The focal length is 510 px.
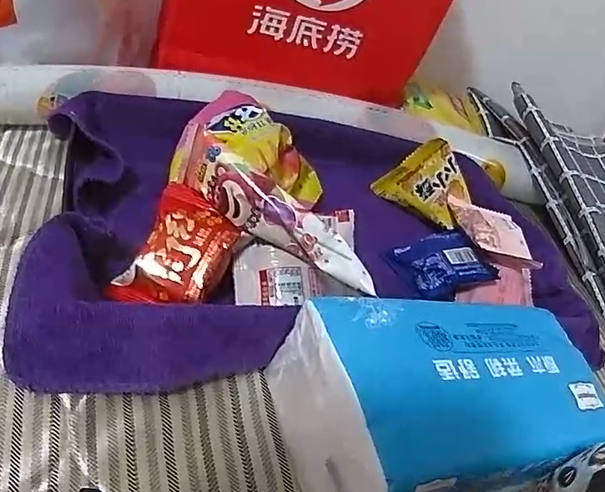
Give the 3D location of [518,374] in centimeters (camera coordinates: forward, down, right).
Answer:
(20.3, 5.2, 9.4)

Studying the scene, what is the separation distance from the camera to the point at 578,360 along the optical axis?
23.3cm

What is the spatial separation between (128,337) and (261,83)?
263 mm

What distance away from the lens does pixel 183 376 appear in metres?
0.204

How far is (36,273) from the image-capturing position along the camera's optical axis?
0.616ft

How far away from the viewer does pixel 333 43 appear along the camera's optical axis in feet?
1.398

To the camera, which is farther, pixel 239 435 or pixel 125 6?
pixel 125 6

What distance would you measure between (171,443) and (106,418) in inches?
1.16

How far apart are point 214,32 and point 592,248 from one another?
38.7 centimetres

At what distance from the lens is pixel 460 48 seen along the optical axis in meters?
0.595

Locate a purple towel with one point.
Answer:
(120,337)

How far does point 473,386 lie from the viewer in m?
0.187

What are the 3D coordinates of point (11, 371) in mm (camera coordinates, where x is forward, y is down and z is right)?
(182, 46, -120)

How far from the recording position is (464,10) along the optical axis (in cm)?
56.1

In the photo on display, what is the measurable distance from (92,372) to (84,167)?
0.448ft

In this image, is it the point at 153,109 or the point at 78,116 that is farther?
the point at 153,109

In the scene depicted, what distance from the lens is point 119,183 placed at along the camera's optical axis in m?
0.304

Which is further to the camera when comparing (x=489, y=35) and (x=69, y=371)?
(x=489, y=35)
